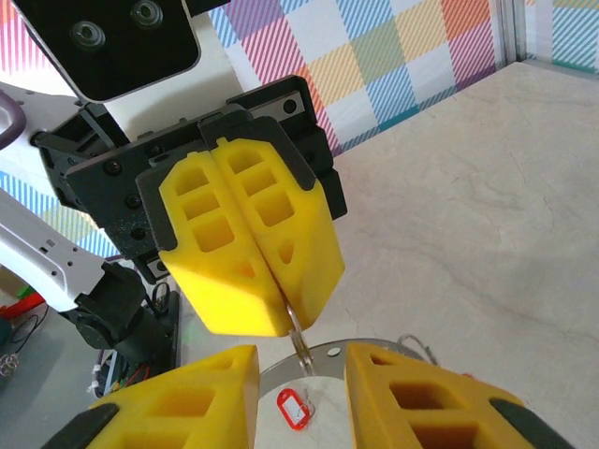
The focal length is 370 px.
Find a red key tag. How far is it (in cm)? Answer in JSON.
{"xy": [296, 412], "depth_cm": 36.5}
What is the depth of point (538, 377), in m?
0.300
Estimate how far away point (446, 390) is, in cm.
6.8
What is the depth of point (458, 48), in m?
0.703
